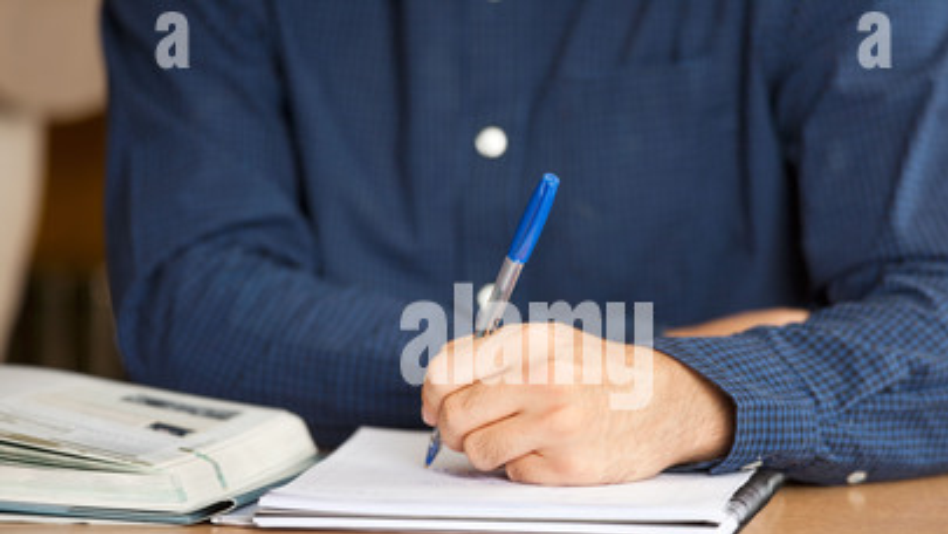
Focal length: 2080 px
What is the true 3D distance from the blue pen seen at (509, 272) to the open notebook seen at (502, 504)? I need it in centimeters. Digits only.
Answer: 12.3
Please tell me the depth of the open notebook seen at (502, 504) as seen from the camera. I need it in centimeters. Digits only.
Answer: 84.9
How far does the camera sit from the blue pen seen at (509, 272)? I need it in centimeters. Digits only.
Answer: 92.4
